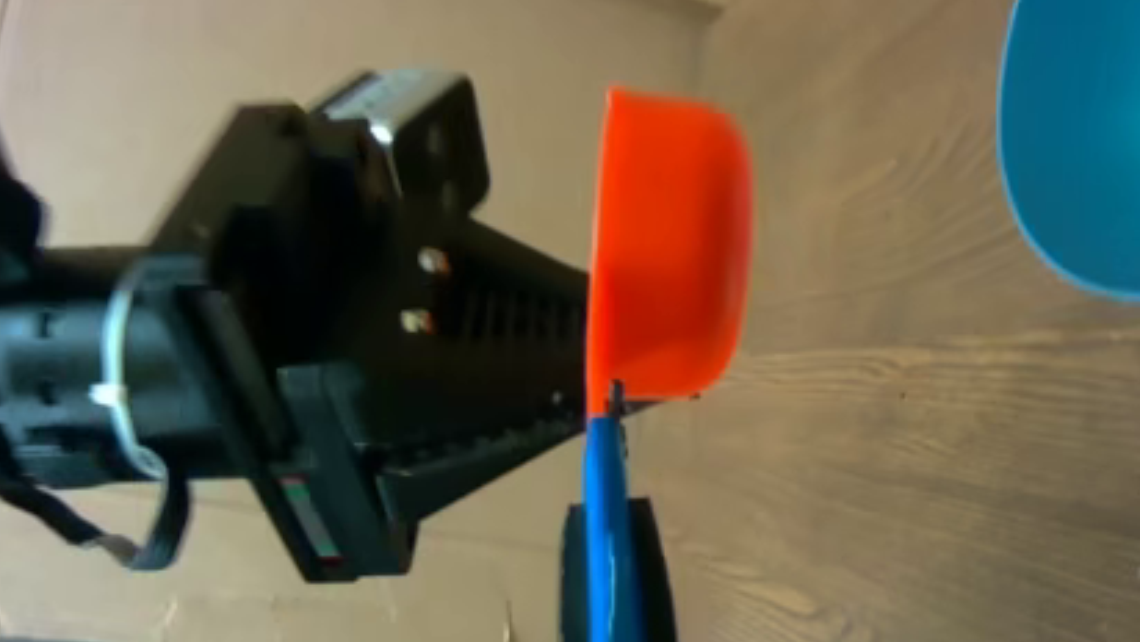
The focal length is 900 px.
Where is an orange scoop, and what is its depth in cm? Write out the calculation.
Pixel: (673, 186)
Opposite edges: (660, 399), (683, 101)
Apparent size = sqrt((683 - 660)^2 + (399 - 101)^2) = 299 px
Actual size: about 5.5 cm
Depth = focal length * actual size / apparent size = 900 * 5.5 / 299 = 16.6 cm
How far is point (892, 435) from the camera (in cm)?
50.6
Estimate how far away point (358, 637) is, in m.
0.948
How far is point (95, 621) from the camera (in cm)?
88.4
